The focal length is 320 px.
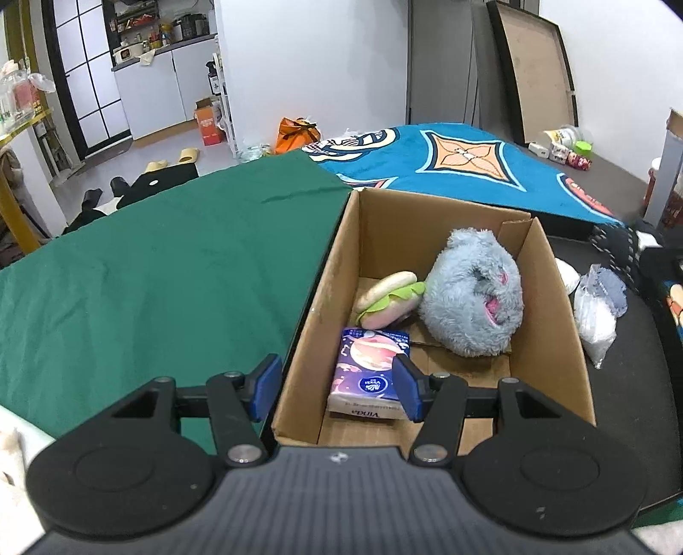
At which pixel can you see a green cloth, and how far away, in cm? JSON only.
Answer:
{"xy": [171, 265], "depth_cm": 36.5}

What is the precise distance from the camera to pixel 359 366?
8.04 inches

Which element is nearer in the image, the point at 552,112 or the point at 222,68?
the point at 552,112

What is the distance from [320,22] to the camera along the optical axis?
108.9 cm

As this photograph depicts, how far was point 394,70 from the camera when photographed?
54.13 inches

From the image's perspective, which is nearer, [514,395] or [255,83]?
[514,395]

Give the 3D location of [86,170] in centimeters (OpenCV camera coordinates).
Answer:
(-224.8, -101.7, 203.8)

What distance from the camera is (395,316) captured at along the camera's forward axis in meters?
0.223

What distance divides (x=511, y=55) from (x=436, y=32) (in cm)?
81.9

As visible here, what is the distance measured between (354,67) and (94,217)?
1358mm

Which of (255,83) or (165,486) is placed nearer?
(165,486)

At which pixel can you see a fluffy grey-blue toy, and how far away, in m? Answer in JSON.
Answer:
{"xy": [472, 295], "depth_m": 0.205}

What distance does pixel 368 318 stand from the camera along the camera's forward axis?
0.735ft

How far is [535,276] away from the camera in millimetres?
202

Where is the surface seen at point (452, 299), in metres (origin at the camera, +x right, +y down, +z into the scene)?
(0.078, 0.010, 0.205)

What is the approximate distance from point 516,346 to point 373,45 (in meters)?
1.602

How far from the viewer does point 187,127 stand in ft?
6.988

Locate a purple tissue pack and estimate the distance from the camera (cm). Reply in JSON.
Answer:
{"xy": [369, 372], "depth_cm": 20.0}

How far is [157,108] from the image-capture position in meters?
1.936

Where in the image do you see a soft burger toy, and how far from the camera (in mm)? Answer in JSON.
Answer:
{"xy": [391, 299], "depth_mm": 218}

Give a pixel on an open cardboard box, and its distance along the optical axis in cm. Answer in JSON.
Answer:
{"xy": [329, 273], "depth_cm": 18.0}

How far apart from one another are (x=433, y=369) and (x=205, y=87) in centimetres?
259.6
